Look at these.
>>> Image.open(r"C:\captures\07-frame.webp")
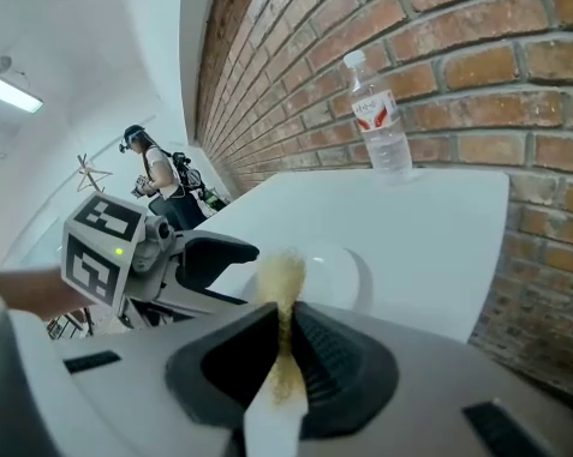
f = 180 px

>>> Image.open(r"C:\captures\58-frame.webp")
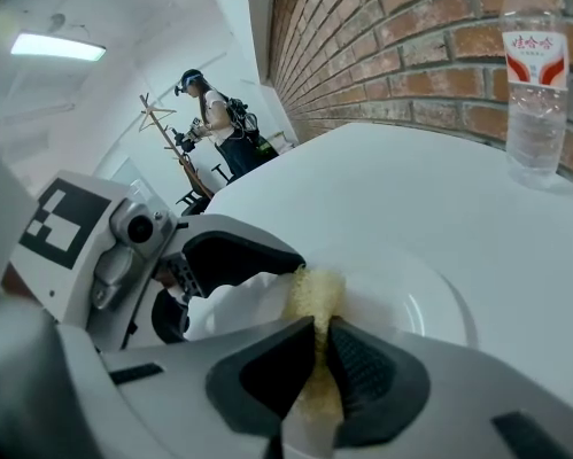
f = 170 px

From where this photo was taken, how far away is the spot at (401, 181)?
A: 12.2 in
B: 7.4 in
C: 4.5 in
B
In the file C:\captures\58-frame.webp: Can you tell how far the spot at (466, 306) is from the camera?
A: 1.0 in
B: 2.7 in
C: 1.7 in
B
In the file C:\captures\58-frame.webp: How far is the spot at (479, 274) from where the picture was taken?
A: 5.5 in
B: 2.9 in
B
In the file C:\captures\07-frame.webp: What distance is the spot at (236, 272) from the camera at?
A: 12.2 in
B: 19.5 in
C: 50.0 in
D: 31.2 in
A
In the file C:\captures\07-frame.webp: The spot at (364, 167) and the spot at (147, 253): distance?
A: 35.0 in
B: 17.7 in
B
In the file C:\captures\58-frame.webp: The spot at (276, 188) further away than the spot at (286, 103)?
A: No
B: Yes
A
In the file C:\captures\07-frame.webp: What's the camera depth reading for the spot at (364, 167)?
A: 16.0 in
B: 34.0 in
A
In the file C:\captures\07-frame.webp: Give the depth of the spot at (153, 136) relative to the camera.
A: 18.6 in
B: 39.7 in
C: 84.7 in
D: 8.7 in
C
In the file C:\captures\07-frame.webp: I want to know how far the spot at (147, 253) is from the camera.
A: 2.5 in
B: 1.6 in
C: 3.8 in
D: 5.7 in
D
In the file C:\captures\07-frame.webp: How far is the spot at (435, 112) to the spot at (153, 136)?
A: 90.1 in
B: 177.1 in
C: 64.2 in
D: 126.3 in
D
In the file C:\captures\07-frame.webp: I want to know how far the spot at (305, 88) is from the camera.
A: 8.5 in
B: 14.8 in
B
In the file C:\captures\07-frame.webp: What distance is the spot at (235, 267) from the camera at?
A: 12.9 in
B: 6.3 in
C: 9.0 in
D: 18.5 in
A
